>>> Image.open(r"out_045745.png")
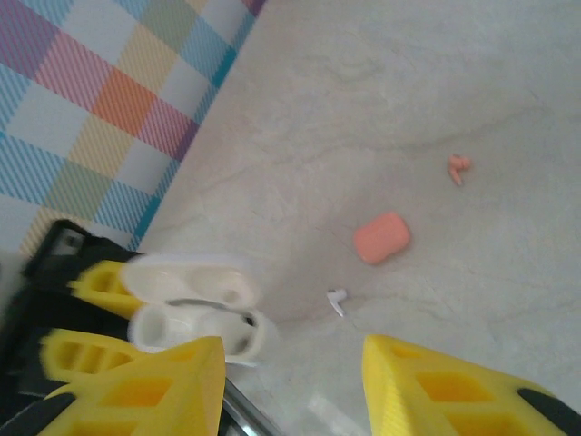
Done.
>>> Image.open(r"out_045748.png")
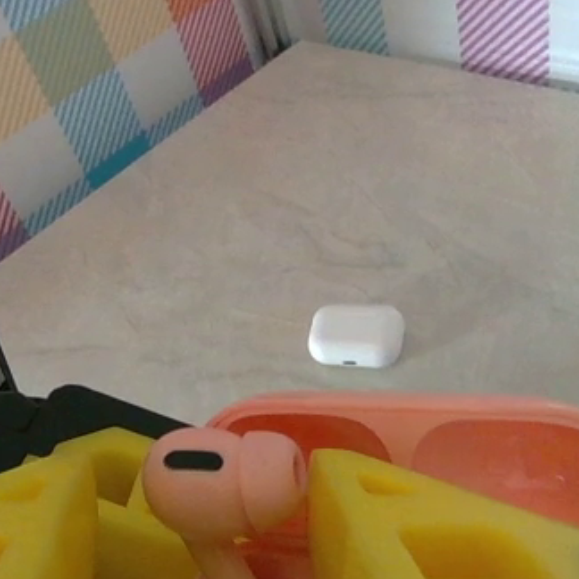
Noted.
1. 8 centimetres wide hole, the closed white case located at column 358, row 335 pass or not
Yes.
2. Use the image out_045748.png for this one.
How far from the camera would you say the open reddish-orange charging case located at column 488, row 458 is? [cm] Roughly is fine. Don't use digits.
Ten centimetres.
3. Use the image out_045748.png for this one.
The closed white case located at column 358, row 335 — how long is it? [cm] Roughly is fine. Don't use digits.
Six centimetres.
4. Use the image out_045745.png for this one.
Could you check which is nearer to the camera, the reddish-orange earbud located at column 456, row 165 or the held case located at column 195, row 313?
The held case.
